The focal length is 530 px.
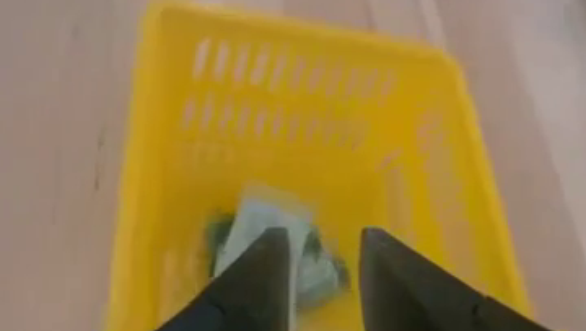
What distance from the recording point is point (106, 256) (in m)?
0.175

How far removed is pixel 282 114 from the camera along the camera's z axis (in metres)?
0.204

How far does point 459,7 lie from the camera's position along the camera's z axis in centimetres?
31.7

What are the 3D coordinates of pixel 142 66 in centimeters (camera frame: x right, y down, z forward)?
(-4.4, -2.9, 15.2)

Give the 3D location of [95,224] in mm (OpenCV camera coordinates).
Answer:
(-69, 20, 180)

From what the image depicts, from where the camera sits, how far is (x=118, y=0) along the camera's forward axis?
23.6 centimetres

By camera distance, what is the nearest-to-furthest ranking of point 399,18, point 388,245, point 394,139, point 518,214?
point 388,245
point 394,139
point 518,214
point 399,18

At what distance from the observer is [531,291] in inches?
8.86

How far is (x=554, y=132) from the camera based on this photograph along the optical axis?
28.4 centimetres

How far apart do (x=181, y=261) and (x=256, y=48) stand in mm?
78

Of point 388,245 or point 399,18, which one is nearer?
point 388,245

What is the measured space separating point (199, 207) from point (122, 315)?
8.1cm

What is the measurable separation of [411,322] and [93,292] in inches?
4.79

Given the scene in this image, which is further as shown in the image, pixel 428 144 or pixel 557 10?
pixel 557 10

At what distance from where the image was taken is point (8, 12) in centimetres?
21.4

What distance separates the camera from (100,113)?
0.203 meters

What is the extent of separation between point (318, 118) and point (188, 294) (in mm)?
83

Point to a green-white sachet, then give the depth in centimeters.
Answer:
(318,274), 18.3 centimeters

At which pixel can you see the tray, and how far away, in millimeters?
[306, 98], 200 millimeters
